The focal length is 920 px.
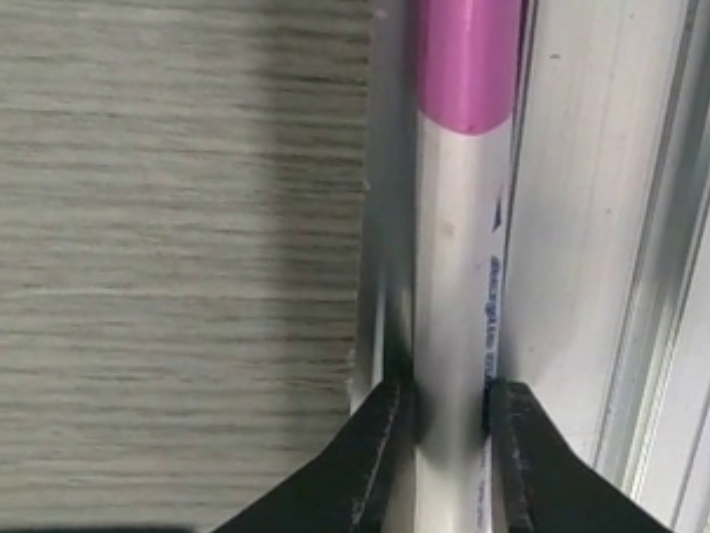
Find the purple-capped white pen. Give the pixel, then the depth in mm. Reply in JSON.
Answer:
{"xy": [461, 189], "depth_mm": 116}

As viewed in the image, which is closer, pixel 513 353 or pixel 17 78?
pixel 17 78

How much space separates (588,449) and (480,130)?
6.3cm

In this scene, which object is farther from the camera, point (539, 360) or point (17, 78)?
point (539, 360)

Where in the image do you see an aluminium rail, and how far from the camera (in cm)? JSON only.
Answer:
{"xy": [701, 189], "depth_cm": 12.8}

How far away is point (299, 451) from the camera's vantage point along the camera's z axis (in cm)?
13.7

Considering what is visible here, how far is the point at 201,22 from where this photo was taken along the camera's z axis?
0.10 meters

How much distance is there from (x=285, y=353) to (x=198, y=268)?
0.056 ft

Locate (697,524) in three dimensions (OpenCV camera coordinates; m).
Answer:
(0.064, 0.048, 0.164)

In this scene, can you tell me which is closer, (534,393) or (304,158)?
(304,158)

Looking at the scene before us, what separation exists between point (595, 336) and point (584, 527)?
0.193 feet

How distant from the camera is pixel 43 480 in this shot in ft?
0.46

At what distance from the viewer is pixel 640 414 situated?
0.15m

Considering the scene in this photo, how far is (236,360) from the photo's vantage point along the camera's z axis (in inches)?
5.08

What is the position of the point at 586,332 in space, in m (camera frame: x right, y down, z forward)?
(0.035, 0.010, 0.135)

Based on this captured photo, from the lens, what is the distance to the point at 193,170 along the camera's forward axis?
0.376 ft

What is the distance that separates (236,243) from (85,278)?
0.065 feet

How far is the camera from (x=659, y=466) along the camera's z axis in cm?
15.4

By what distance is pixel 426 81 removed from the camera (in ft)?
0.37
